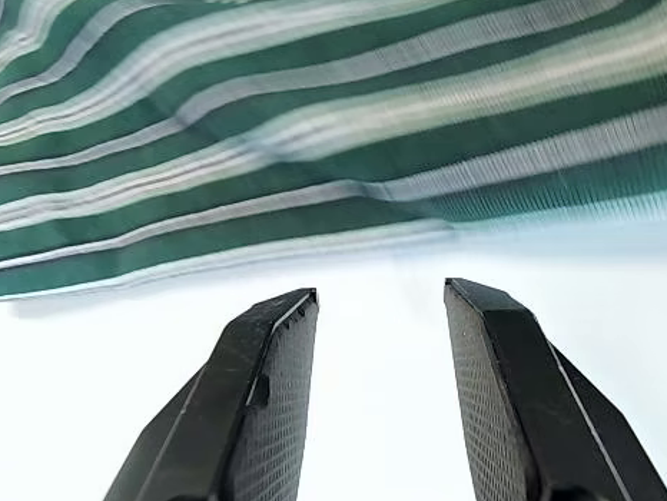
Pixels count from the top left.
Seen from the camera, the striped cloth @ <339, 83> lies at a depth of 149 millimeters.
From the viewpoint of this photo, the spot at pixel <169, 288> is 194 millimeters away.
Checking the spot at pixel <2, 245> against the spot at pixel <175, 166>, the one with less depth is the spot at pixel <175, 166>.
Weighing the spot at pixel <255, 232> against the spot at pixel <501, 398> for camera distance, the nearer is the spot at pixel <501, 398>.
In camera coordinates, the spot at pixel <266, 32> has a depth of 156 millimeters.
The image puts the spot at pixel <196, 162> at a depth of 184 millimeters.
